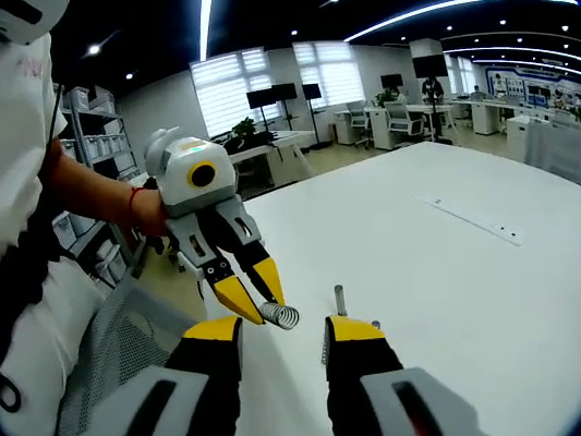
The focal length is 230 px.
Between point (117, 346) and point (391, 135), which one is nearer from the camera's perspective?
point (117, 346)

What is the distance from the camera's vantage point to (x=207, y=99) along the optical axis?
397.5 centimetres

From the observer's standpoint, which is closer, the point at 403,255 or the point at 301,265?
the point at 403,255

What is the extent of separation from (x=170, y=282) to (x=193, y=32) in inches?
152.93

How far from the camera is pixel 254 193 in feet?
10.27

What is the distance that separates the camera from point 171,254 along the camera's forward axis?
7.069 feet

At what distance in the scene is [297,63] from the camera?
4.25 meters

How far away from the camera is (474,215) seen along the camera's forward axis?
0.42 m

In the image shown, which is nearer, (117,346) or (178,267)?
(117,346)

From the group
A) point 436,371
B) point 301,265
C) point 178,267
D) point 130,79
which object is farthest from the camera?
point 130,79

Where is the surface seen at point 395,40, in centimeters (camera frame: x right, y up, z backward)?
(281.2, 462.9, -423.2)

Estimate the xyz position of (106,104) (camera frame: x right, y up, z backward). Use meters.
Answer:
(-2.512, 1.540, -2.082)

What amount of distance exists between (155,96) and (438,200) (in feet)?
16.26

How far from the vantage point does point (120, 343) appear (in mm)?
204

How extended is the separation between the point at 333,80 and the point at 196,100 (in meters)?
3.11

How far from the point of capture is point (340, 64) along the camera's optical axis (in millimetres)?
4543

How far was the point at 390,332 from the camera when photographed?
0.27 metres

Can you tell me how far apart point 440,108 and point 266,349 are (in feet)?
13.75

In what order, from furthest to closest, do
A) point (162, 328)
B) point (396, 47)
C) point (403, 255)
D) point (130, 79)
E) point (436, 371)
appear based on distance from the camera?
point (396, 47) > point (130, 79) > point (403, 255) > point (162, 328) > point (436, 371)

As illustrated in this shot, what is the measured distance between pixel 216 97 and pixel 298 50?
7.021ft

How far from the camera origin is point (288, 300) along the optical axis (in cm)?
37.4

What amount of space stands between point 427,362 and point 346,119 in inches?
192.04

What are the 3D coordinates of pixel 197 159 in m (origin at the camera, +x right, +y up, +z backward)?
(-0.080, 0.050, -0.184)
